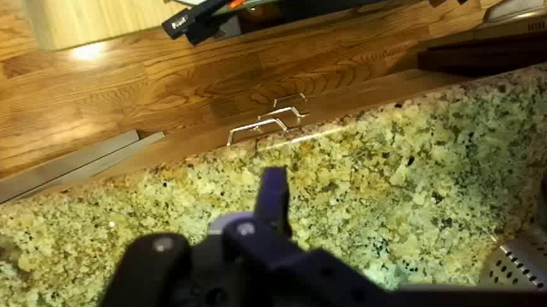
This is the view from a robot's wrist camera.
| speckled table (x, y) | x=376, y=168 |
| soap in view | no |
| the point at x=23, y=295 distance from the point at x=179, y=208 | 22.0 cm |
